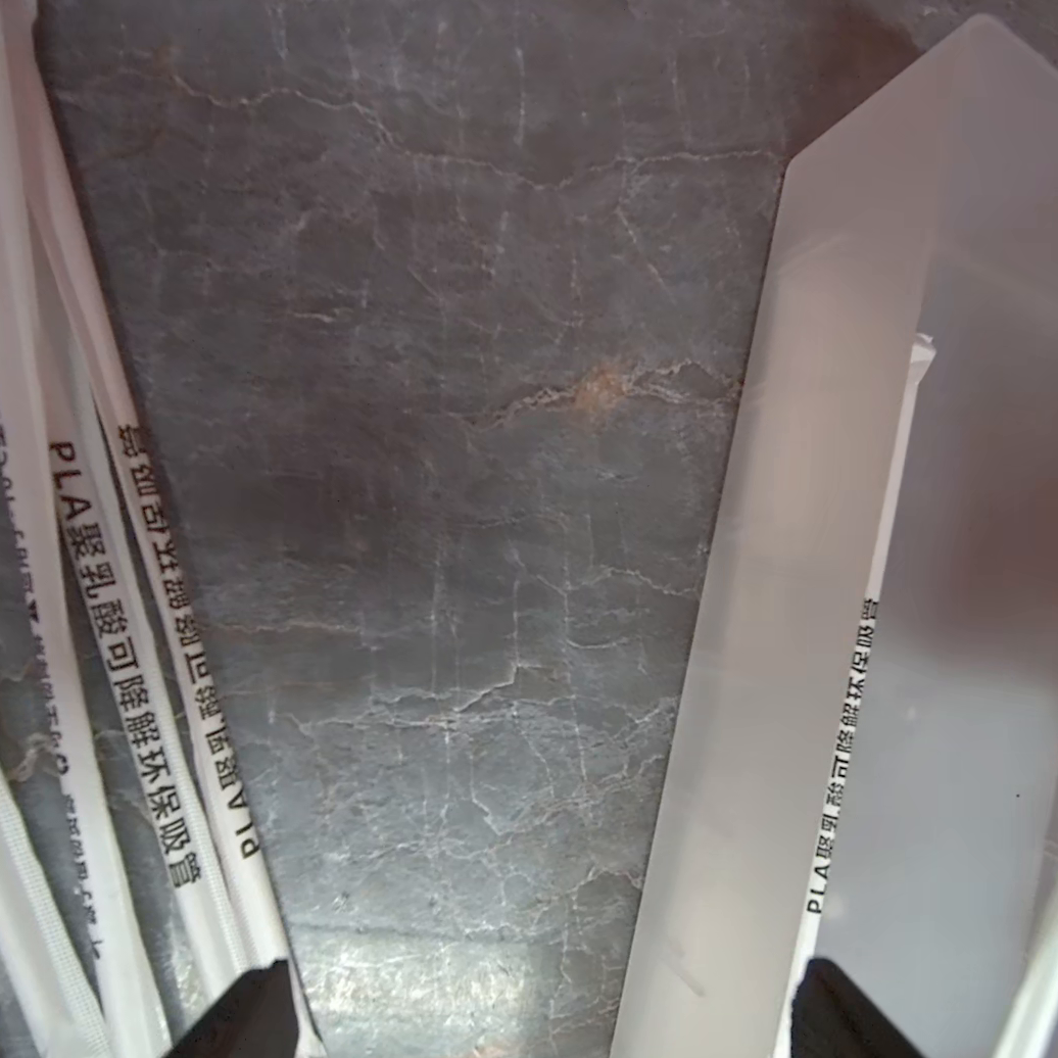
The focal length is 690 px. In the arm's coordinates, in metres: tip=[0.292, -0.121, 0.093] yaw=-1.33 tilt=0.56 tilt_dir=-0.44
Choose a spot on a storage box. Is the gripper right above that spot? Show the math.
Storage box: at (984, 219)
Spot straight below the gripper: (414, 808)
Gap right in the picture ~ 0.173 m
Gap up in the picture ~ 0.156 m
Picture right, in the arm's axes = (cos(yaw), sin(yaw)) = (cos(-1.33), sin(-1.33)) = (0.238, -0.971)
Picture up, in the arm's axes = (-sin(yaw), cos(yaw)) = (0.971, 0.238)
Move = gap right * picture right + gap up * picture up = 0.173 * (0.238, -0.971) + 0.156 * (0.971, 0.238) = (0.193, -0.131) m
Goal = tip + move = (0.292, -0.121) + (0.193, -0.131) = (0.485, -0.252) m
Distance to move = sqrt(0.193**2 + (-0.131)**2) = 0.233 m
Lined up (within 0.02 m)? 0.233 >= 0.02, so no
